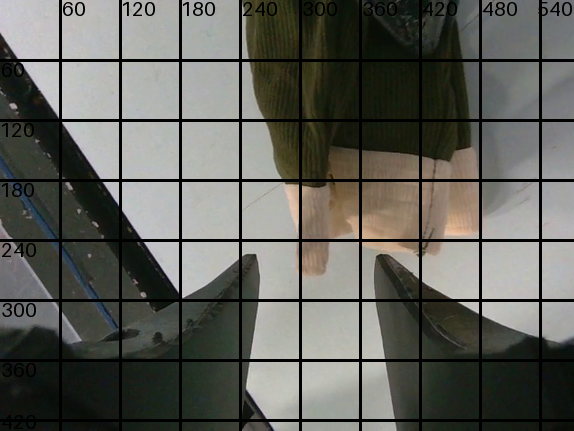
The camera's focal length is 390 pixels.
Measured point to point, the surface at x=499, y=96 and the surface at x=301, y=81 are 80mm apart.
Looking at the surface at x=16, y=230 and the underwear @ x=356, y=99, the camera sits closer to the underwear @ x=356, y=99.
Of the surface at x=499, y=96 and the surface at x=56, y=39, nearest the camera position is the surface at x=499, y=96.
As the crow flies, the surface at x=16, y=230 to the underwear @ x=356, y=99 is 356mm.
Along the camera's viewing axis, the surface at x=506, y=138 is 152mm out.
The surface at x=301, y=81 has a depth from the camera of 156mm.
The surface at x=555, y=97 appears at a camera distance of 139mm.
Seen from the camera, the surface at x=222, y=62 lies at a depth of 211mm.
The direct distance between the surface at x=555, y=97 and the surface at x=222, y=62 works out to 159mm.
